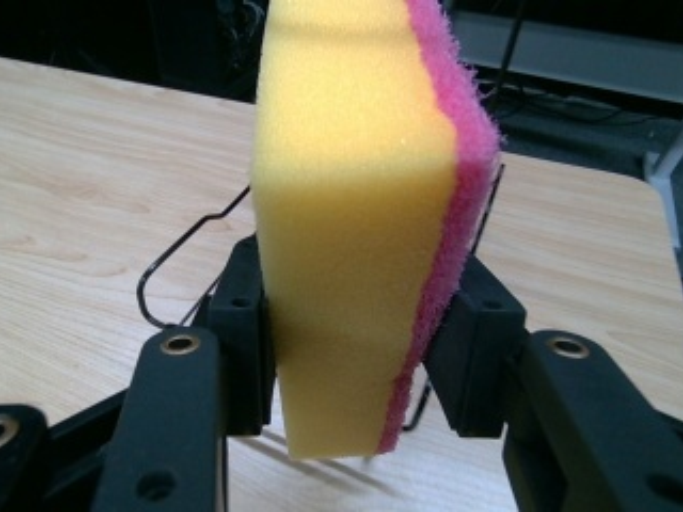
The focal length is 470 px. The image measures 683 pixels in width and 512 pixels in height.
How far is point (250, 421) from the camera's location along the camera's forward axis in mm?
77

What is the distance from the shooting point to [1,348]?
0.825 feet

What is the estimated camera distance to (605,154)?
5.128 ft

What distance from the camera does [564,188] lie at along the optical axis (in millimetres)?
378

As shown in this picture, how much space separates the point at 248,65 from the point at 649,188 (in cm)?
154.1

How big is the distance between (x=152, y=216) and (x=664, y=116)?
1.908 meters

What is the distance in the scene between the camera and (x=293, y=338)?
76 mm

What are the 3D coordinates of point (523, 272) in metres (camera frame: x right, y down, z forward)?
(0.118, 0.010, 0.312)

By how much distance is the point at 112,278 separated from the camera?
29.2cm

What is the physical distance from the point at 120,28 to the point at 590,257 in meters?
1.642

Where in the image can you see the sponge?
(359, 214)

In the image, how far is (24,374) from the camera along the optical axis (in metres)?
0.241

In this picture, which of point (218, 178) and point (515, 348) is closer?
point (515, 348)

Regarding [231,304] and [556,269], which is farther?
[556,269]

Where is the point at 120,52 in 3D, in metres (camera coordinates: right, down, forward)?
(-0.751, -0.693, 1.517)

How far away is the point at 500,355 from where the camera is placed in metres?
0.077

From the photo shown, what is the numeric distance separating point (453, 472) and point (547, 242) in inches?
7.24

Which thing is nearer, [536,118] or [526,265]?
[526,265]
